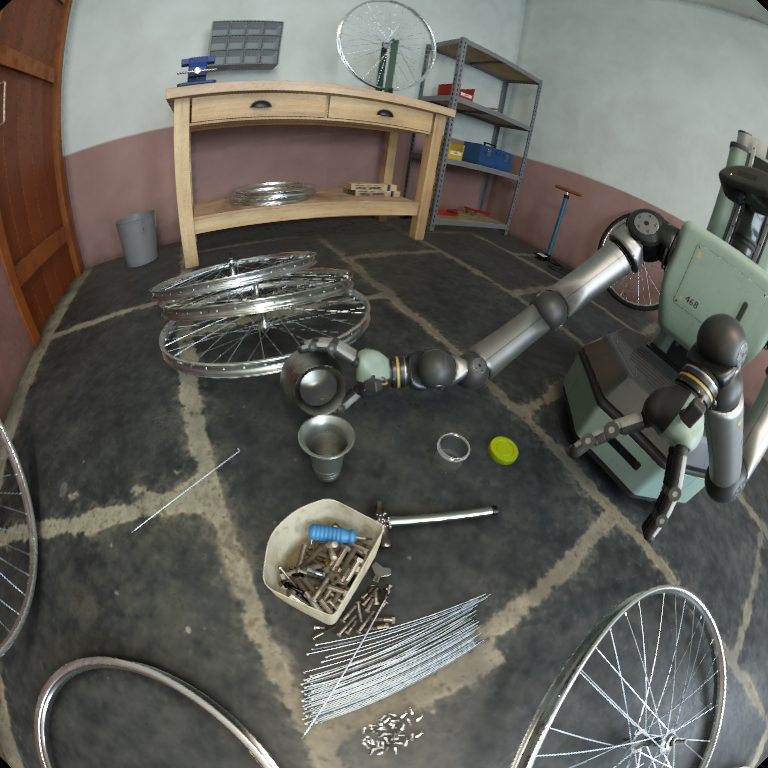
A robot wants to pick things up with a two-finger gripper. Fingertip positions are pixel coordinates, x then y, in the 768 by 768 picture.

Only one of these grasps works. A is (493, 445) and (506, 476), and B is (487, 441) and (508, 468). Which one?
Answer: B

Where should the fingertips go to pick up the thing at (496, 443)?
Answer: [[486, 442], [518, 462]]

